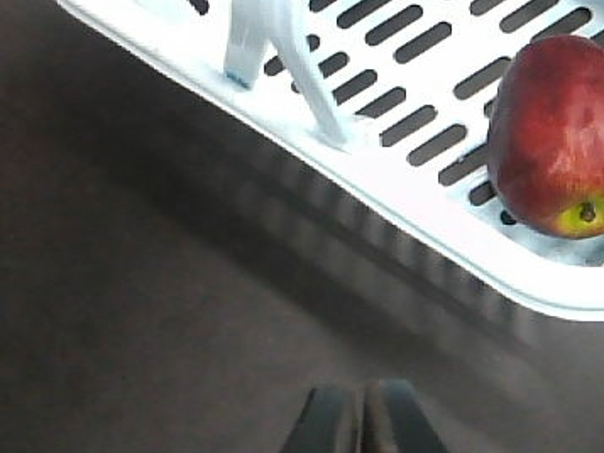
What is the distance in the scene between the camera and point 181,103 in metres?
0.441

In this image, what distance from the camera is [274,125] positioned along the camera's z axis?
0.888ft

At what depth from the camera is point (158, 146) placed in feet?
1.440

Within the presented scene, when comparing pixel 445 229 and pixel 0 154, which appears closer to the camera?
pixel 445 229

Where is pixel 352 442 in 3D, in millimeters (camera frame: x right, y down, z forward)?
(6, 26, 100)

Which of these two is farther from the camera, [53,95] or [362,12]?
[53,95]

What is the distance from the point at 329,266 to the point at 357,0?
0.450ft

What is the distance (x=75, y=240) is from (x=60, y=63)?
0.100 metres

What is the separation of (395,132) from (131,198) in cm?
13.9

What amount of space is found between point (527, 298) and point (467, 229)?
0.090 ft

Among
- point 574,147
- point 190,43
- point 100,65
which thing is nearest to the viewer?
point 190,43

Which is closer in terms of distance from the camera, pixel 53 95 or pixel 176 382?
pixel 176 382

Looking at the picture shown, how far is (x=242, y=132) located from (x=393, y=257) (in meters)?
0.102

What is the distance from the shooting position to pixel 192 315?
41.4 cm

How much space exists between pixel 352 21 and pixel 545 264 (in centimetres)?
22.0

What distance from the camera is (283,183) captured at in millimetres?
418

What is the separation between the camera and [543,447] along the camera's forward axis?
1.196 ft

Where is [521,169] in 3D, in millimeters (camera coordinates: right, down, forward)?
(87, -23, 328)

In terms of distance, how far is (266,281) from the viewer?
40.9 centimetres

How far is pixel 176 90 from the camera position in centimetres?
44.3

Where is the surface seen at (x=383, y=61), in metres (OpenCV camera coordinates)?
(0.040, -0.082, 0.417)

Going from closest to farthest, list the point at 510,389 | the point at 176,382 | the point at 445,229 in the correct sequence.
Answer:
the point at 445,229
the point at 510,389
the point at 176,382

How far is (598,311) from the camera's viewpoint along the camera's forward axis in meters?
0.240
